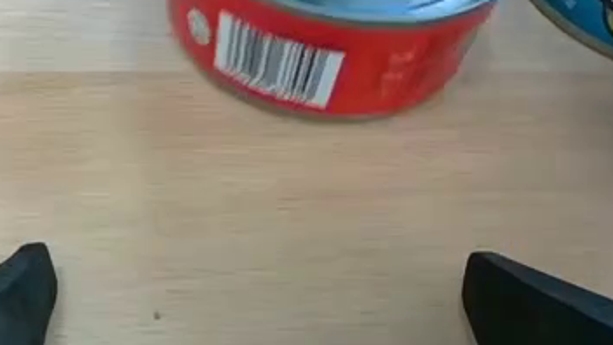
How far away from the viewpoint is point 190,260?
0.110 meters

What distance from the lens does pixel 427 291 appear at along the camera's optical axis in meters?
0.125

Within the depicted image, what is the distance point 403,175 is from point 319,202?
0.078 ft

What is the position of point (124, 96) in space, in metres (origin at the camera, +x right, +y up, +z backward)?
(-0.042, 0.018, -0.127)

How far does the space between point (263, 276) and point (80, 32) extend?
76mm

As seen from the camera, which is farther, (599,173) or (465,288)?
(599,173)

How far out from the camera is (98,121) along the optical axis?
0.399 ft

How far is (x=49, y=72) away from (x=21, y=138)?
0.064ft

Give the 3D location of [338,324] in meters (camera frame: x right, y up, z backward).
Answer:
(0.006, -0.031, -0.116)

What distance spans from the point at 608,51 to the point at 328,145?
3.77 inches

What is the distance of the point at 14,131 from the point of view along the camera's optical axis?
11.6cm

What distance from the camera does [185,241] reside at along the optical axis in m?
0.112

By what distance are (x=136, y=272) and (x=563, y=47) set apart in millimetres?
141

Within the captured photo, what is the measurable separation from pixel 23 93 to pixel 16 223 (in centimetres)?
3.4

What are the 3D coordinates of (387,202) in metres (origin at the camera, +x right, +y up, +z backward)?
(0.018, -0.007, -0.135)

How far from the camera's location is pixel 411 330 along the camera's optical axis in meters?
0.119

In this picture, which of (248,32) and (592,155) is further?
(592,155)

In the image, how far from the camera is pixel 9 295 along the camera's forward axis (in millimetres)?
80

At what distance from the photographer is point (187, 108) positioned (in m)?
0.129

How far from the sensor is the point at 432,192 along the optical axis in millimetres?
140
